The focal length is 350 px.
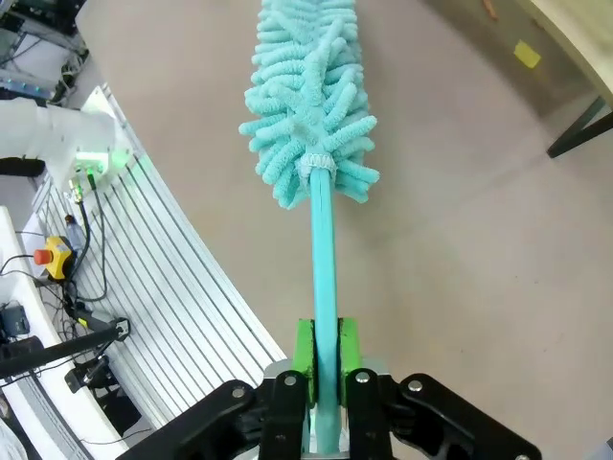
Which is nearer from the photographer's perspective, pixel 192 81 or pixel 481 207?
pixel 481 207

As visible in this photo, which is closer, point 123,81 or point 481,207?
point 481,207

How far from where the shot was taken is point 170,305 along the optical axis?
65.0cm

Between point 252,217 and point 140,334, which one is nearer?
point 252,217

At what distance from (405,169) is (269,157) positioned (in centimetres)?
23.5

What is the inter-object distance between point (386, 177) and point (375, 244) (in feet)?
0.241

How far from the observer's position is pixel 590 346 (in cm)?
27.2

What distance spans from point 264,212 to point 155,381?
490 millimetres

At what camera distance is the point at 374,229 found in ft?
1.226

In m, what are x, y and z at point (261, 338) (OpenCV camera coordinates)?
(-0.059, 0.168, 0.576)

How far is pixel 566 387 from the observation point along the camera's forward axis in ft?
0.934

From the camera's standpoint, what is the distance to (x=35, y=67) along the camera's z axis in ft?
4.958

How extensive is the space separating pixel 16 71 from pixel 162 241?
1887 millimetres

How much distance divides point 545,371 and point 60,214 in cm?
107.5

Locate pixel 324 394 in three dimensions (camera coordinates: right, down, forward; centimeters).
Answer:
(1.0, 5.7, 11.9)

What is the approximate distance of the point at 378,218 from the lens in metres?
0.370

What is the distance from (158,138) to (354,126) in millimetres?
423

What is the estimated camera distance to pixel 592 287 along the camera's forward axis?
0.271 m

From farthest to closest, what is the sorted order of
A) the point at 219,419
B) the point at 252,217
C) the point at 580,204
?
the point at 252,217, the point at 580,204, the point at 219,419

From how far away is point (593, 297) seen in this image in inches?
10.64

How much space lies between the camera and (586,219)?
0.890ft

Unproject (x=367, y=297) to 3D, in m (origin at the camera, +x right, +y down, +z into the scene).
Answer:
(0.079, 0.065, 0.382)

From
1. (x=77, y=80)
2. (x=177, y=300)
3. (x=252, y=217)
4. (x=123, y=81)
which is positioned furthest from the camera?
(x=77, y=80)
